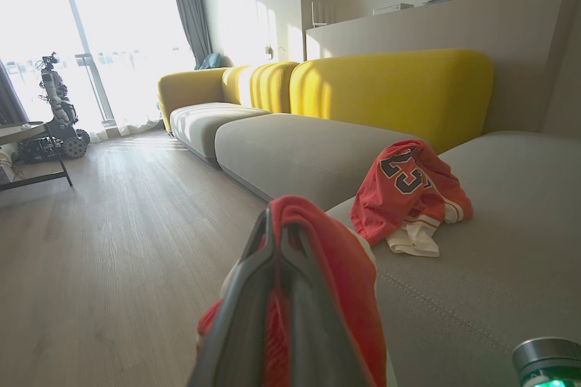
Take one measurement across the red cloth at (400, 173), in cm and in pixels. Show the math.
Physical size ≈ 14.8 cm
Opposite edges: (393, 144), (413, 221)
Size in the image = √((413 − 393)² + (221 − 144)²) = 80 px
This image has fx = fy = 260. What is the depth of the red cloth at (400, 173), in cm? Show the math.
Distance from the camera = focal length × physical size ÷ size in the image = 260 × 14.8 ÷ 80 = 48.1 cm
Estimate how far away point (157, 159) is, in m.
2.303
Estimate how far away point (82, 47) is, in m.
3.018
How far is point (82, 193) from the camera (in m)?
1.776
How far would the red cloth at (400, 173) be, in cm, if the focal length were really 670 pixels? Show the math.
Distance from the camera = focal length × physical size ÷ size in the image = 670 × 14.8 ÷ 80 = 124.0 cm
